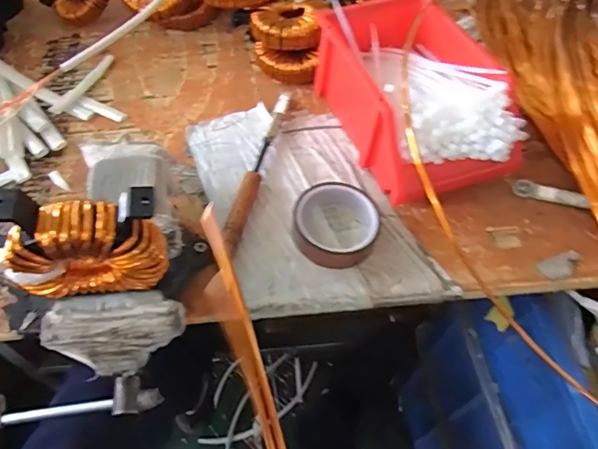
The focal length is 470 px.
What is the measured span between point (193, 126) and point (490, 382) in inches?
22.13

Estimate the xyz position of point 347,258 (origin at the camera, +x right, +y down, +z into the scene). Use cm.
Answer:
(4.8, 3.4, 52.2)

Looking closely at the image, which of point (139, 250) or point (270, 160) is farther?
point (270, 160)

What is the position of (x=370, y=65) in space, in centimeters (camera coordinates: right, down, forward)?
(9.0, -20.9, 62.1)

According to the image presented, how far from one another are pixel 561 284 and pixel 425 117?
0.217 m

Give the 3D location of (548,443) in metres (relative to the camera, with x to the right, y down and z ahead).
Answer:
(0.292, 0.259, 0.658)

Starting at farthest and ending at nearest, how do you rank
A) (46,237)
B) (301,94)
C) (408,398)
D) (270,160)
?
(408,398)
(301,94)
(270,160)
(46,237)

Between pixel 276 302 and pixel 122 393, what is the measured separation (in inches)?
7.11

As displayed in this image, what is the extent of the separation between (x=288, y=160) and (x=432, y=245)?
0.629ft

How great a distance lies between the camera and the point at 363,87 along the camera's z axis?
0.611 metres

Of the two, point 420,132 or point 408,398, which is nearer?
point 420,132

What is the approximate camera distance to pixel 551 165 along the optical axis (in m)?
0.628

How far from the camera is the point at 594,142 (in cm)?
61.3

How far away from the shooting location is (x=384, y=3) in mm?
619

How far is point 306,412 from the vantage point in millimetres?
1183

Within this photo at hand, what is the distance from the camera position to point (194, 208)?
0.558 metres

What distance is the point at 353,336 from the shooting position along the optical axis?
1.205 metres

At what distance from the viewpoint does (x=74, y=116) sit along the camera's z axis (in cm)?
61.3

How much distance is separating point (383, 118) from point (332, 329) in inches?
30.55

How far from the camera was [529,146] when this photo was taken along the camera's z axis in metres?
0.655

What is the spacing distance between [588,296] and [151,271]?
478 mm

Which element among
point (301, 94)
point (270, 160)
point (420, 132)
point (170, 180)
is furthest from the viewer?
point (301, 94)

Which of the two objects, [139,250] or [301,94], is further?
[301,94]
